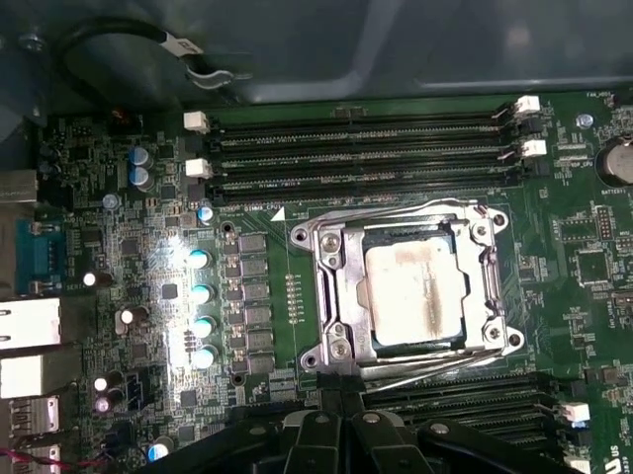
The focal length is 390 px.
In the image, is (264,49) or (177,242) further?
(177,242)

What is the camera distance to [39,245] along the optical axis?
0.162 metres

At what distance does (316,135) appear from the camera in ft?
0.604

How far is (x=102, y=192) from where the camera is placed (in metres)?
0.175

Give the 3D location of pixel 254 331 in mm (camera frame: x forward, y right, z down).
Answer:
(170, -27, 39)

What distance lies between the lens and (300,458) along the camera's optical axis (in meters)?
0.089

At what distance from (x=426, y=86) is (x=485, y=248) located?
0.081 metres

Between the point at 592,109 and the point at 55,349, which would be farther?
the point at 592,109

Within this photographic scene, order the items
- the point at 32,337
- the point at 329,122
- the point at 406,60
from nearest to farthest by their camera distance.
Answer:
the point at 32,337, the point at 406,60, the point at 329,122

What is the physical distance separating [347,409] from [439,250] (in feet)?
0.274

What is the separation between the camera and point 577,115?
197 mm

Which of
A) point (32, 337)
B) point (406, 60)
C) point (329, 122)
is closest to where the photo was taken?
point (32, 337)

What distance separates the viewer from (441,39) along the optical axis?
148mm

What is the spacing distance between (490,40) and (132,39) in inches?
5.26

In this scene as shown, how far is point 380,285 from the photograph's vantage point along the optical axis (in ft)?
0.563

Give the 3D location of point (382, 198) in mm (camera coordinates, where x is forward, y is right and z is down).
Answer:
(183, 31, -20)

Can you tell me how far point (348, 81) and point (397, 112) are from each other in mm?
28

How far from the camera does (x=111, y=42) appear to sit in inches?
5.23

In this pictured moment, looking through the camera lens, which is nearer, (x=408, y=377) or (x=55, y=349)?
(x=55, y=349)

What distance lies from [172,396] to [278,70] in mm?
148

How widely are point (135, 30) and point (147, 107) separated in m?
0.057

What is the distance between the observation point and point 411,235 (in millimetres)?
179

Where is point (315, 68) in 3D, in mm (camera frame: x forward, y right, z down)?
(167, -1, -74)
